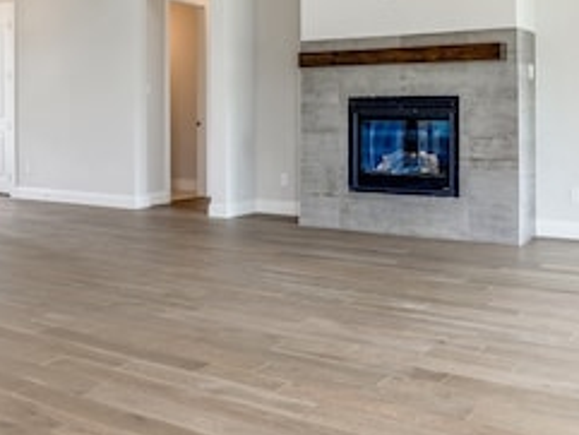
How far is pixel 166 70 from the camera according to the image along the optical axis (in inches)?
315

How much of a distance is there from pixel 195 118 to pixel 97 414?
6962 mm

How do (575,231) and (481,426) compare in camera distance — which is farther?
(575,231)

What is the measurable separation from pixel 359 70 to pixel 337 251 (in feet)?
5.50

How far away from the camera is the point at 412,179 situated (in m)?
6.38

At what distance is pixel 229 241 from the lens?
5.99 meters

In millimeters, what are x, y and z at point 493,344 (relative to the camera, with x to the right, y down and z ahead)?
(852, 524, 3539)

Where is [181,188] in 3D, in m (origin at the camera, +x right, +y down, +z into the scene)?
(-1.30, -0.36, 9.26)

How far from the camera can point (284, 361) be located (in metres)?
3.21

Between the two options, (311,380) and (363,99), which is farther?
(363,99)

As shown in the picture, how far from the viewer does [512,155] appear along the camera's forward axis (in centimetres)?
600

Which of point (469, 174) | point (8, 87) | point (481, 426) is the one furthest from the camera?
point (8, 87)

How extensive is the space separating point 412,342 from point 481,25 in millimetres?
3322

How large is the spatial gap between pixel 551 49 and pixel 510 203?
1.29 m

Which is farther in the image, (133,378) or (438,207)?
(438,207)

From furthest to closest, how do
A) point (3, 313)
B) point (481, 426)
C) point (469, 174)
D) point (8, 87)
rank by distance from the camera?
point (8, 87)
point (469, 174)
point (3, 313)
point (481, 426)

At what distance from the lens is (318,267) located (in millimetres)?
5081

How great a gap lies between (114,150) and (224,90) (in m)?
1.39

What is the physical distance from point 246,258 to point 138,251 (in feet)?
2.57

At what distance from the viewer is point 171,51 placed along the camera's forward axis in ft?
29.5

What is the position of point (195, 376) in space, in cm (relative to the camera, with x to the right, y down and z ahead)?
(-36, 58, 301)

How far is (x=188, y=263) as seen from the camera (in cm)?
512

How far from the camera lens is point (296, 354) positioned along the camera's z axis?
3315 millimetres
